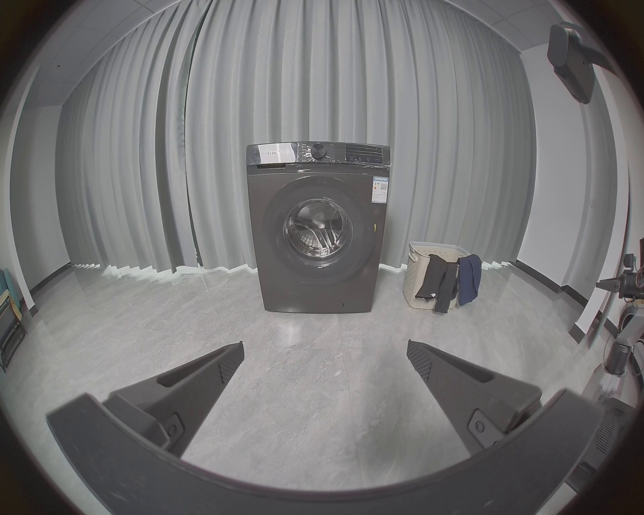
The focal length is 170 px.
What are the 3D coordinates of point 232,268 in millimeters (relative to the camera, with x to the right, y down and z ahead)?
(-749, 100, 1375)

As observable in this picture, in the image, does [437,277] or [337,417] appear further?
[437,277]

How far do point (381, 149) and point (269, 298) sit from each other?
86.9 cm

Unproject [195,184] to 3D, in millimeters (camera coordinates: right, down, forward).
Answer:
(-932, -540, 1063)

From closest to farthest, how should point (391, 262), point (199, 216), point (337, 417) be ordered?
point (337, 417)
point (199, 216)
point (391, 262)

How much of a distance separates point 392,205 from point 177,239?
1788 millimetres

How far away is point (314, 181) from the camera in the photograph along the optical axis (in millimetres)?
655

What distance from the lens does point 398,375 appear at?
578mm

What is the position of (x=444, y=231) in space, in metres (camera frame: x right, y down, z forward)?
(1.094, -0.224, 1.353)

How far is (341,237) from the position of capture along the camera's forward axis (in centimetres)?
75.8

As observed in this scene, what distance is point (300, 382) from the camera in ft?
1.867

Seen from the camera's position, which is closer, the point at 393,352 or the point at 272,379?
the point at 272,379

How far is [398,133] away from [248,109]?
1091mm

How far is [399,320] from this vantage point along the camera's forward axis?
0.878 m

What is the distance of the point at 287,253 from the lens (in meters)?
0.758

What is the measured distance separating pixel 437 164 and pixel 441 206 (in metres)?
0.350

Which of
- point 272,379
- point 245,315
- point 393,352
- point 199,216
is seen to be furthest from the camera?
point 199,216

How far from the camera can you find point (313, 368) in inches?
24.75

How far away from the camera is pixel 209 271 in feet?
4.407

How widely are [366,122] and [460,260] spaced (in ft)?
3.552

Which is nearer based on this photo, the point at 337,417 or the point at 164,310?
the point at 337,417

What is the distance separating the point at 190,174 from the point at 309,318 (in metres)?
1.295

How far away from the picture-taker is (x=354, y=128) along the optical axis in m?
0.987
